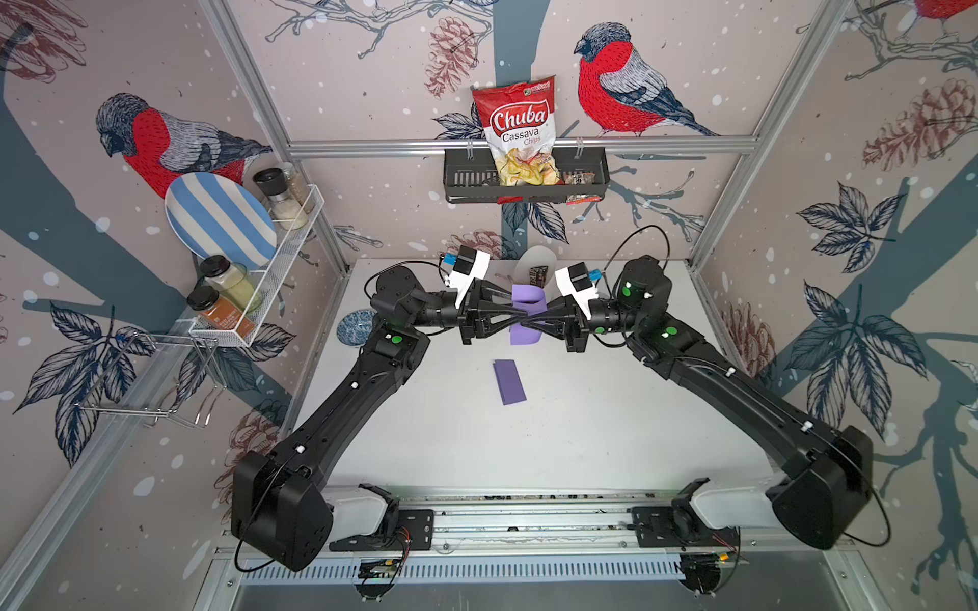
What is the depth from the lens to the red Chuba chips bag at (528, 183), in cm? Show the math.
Real size ≈ 14.3 cm
Opposite edges: (499, 185), (558, 181)
Apparent size = √((558 - 499)² + (185 - 181)²) = 59 px
Focal length ≈ 370 px
Distance from the camera = focal length · real size / apparent size = 370 · 14.3 / 59 = 89.7 cm
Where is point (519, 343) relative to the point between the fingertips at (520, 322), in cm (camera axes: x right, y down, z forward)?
0.0, 3.9, 2.5
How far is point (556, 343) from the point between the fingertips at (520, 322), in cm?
7.1
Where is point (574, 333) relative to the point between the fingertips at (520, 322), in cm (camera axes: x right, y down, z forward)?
8.8, 1.9, -0.8
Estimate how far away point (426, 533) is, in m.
0.743
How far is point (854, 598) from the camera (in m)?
0.682
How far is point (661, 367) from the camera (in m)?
0.550
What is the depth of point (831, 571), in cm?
70.9
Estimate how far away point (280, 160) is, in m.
0.949
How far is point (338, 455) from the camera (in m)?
0.462
